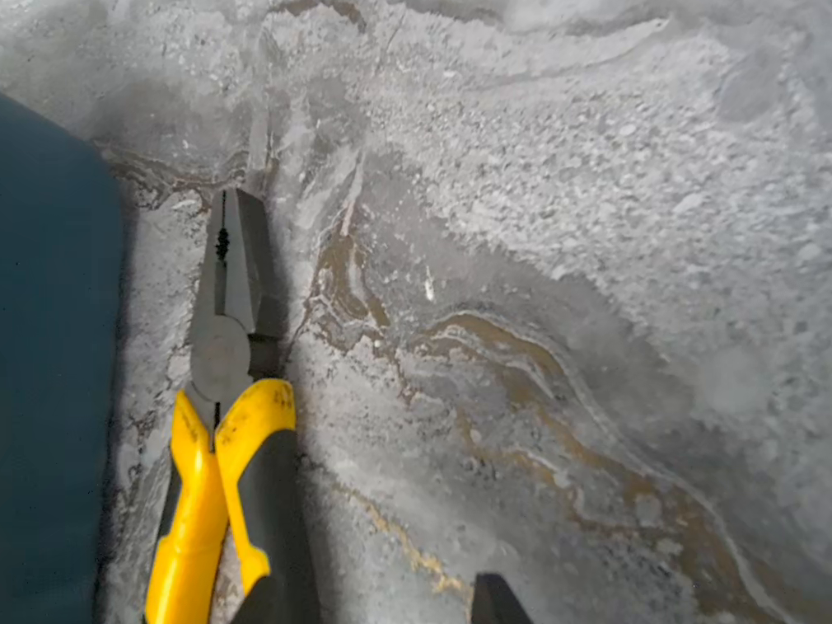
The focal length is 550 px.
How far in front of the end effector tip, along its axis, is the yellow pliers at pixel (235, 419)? 4.7 cm.
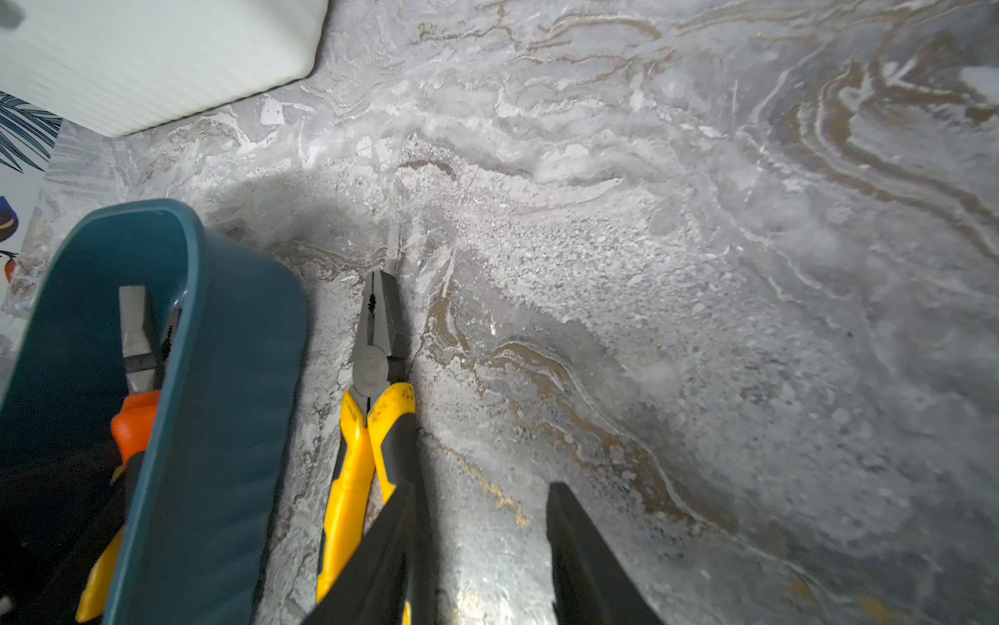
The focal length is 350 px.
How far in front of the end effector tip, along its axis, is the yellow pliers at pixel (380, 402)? 5.1 cm.
